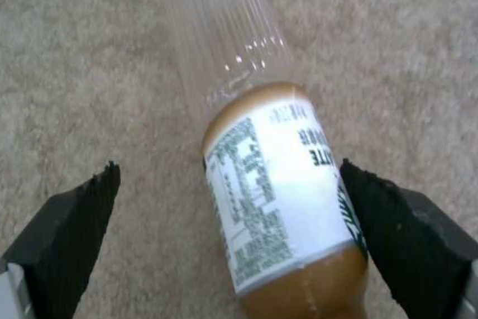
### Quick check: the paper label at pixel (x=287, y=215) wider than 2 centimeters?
Yes.

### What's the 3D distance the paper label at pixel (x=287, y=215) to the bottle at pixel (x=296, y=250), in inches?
0.4 inches.

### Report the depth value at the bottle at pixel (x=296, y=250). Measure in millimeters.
94 millimeters.

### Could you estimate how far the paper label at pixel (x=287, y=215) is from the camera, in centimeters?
9.8 centimeters.

